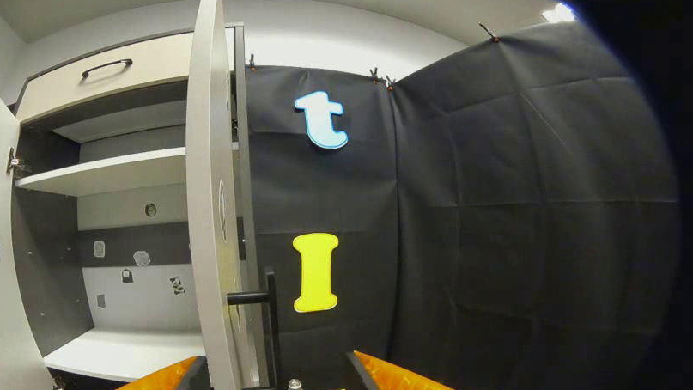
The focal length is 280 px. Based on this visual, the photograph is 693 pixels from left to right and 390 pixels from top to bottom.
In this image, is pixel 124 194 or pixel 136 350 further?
pixel 124 194

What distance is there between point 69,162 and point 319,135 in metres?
0.868

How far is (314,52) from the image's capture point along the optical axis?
3.883ft

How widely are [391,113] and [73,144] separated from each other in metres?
1.247

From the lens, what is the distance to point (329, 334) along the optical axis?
93.9cm

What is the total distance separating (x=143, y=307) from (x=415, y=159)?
1132mm

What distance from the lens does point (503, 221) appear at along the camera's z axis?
2.518ft

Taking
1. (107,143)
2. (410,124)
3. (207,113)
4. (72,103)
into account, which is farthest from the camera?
(410,124)

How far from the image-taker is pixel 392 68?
1349 millimetres

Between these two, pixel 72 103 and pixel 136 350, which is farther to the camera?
pixel 136 350

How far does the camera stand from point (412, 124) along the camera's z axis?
3.764ft

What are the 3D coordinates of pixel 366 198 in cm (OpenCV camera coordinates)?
(7.9, 1.2, 109.2)

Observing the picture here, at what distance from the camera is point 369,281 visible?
104.1 cm

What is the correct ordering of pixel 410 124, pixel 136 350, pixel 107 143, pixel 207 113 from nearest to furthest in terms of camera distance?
pixel 207 113 → pixel 136 350 → pixel 107 143 → pixel 410 124

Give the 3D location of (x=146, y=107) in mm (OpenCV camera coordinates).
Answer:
(-415, -243, 464)

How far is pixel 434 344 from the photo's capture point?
2.886 feet

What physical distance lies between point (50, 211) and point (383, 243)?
112.4 cm

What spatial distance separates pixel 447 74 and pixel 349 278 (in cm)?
100.5

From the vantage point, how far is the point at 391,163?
118.0cm

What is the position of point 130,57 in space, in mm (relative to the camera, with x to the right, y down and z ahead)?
(-390, -347, 364)

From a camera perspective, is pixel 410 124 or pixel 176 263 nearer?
pixel 176 263

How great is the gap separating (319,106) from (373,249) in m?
0.678

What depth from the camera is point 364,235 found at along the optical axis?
1060mm
